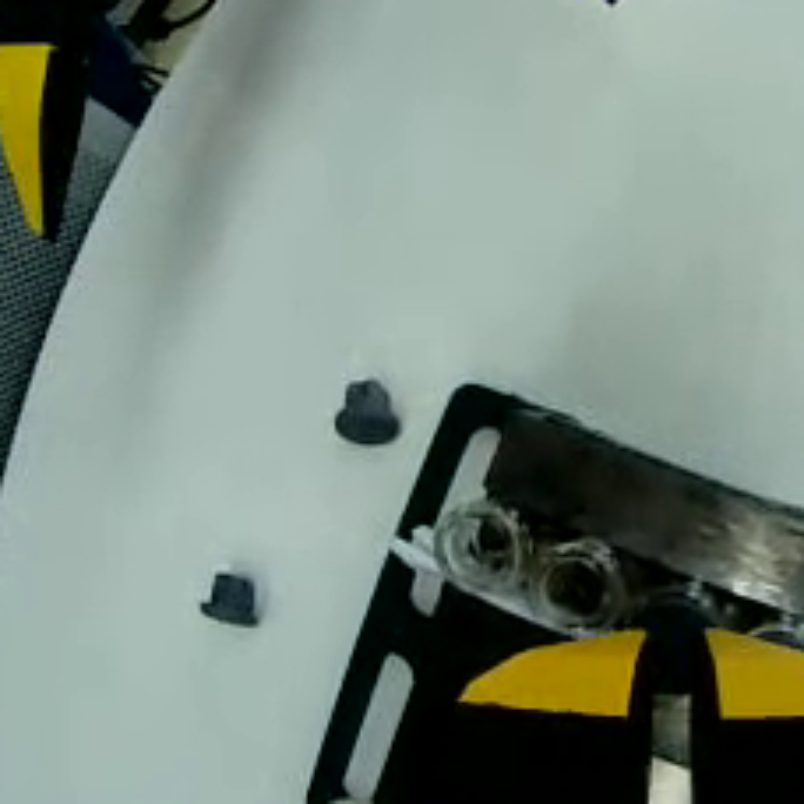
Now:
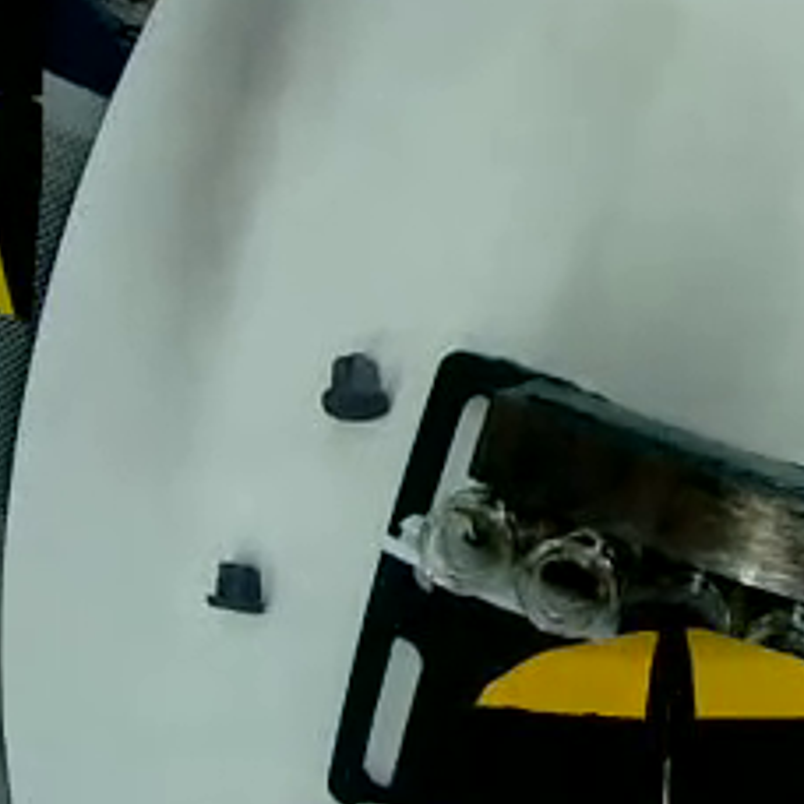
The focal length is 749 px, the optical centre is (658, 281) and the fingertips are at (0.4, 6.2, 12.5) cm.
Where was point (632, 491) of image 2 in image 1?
[635, 506]
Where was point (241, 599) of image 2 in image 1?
[234, 610]
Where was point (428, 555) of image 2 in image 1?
[439, 557]
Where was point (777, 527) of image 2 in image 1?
[767, 541]
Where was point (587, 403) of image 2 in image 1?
[591, 430]
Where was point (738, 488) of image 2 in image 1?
[733, 504]
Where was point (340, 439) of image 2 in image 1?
[348, 458]
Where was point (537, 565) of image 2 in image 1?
[548, 568]
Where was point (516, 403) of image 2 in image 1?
[534, 422]
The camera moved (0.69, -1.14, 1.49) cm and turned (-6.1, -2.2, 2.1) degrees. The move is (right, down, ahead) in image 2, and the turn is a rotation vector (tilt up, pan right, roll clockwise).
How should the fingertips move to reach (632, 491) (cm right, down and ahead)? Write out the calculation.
Same point in image 1: (635, 506)
Lens distortion: small
With the camera's turn undone = (635, 506) rotated by (6.1, 2.2, -2.1) degrees = (671, 422)
Disparity in y = 422 - 491 = -69 px
Pixels from centre = 422 - 281 = 141 px
Depth = (focal length * move down - pixels from centre * move ahead) / disparity = (749 * (-1.14) - 141 * 1.49) / (-69) = (-853.86 - 210.09) / (-69) = -1063.95 / (-69) = 15.4 cm
Right of the camera ≈ -0.6 cm
Down from the camera ≈ 4.5 cm
From the fingertips = (right, down, depth) - fingertips = (-0.6, 4.5, 15.4) - (0.4, 6.2, 12.5) = (-1.0, -1.7, 2.9) cm
Would closing now pinch that exact spot? no
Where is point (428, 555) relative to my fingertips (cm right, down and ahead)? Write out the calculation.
Same point in image 1: (439, 557)
Lens distortion: noticeable, but triangulation still works here
With the camera's turn undone = (439, 557) rotated by (6.1, 2.2, -2.1) degrees = (485, 474)
Disparity in y = 474 - 555 = -81 px
Pixels from centre = 474 - 281 = 193 px
Depth = (focal length * move down - pixels from centre * move ahead) / disparity = (749 * (-1.14) - 193 * 1.49) / (-81) = (-853.86 - 287.57) / (-81) = -1141.43 / (-81) = 14.1 cm
Right of the camera ≈ -4.7 cm
Down from the camera ≈ 5.6 cm
From the fingertips = (right, down, depth) - fingertips = (-4.7, 5.6, 14.1) - (0.4, 6.2, 12.5) = (-5.1, -0.6, 1.6) cm
Would closing now pinch that exact spot? no
